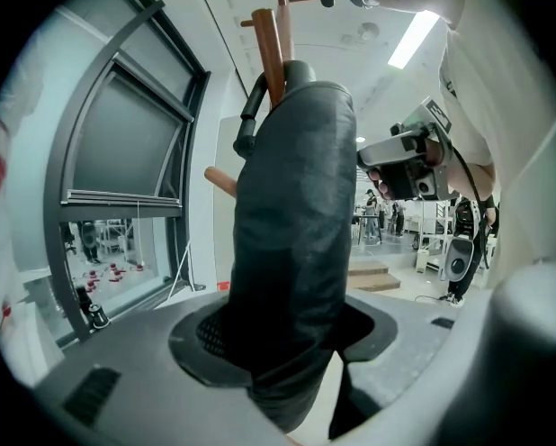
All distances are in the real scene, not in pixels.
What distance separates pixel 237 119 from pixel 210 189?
634 millimetres

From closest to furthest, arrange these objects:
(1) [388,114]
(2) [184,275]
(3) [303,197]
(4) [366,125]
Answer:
(3) [303,197]
(2) [184,275]
(1) [388,114]
(4) [366,125]

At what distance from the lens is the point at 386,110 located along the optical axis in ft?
4.740

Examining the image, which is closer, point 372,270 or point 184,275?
point 184,275

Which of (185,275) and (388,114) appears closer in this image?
(185,275)

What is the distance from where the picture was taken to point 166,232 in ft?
3.422

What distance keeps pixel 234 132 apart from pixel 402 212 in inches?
248.15

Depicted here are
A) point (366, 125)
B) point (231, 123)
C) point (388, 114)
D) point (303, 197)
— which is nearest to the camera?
point (303, 197)

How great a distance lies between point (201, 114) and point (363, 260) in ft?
10.303

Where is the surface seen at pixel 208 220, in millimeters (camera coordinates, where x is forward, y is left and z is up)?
(1029, 563, 20)

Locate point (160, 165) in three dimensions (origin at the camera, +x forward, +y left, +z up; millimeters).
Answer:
(915, 1026, 496)

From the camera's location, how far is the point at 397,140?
11.1cm

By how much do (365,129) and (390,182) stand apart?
3.129m

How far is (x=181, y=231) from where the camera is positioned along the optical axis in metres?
1.035

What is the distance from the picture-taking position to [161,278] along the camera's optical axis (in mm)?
1099

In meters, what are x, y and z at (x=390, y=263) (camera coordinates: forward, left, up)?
(2.131, -2.168, -0.801)

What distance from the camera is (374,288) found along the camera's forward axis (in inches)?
60.34

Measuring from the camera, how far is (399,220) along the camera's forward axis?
436.8 cm

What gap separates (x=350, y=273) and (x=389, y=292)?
0.647m

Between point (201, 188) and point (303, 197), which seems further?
point (201, 188)

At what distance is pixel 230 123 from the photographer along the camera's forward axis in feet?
3.145

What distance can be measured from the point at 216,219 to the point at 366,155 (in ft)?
3.520

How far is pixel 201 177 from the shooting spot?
1.012 metres
